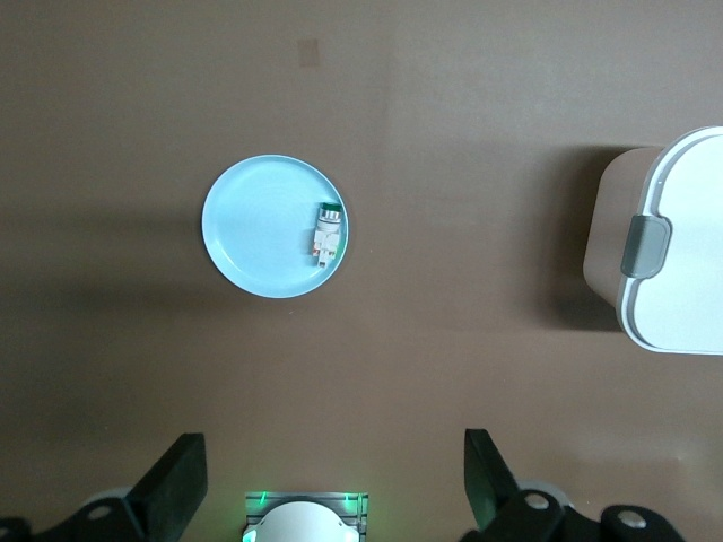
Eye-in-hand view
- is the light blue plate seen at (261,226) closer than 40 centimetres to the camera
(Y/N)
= N
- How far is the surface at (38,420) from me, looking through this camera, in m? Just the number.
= 0.643
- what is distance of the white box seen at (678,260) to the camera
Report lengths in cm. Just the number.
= 44.4
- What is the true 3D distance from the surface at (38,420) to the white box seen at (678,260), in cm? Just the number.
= 86.0
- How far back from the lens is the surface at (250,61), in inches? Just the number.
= 20.2
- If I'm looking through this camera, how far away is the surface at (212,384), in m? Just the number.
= 0.638
